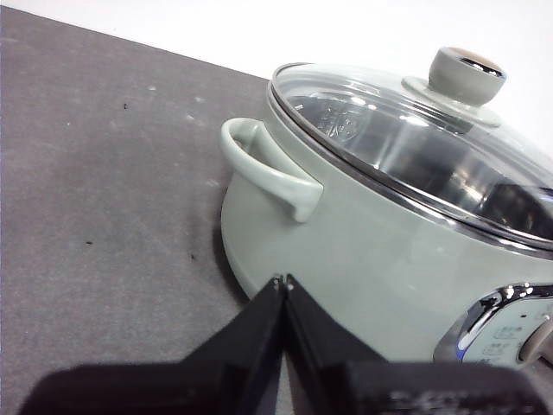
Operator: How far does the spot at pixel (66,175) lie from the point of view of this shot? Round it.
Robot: Depth: 33 cm.
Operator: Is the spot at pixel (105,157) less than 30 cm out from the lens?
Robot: no
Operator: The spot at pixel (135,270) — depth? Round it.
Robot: The depth is 27 cm.
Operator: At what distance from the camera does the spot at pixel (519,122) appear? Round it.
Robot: 95 cm, roughly.
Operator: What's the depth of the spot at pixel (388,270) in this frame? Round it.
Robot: About 19 cm from the camera.
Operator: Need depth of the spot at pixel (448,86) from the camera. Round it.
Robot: About 24 cm.
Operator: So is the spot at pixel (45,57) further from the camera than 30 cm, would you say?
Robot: yes
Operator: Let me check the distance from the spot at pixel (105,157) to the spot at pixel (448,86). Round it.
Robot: It comes to 29 cm.
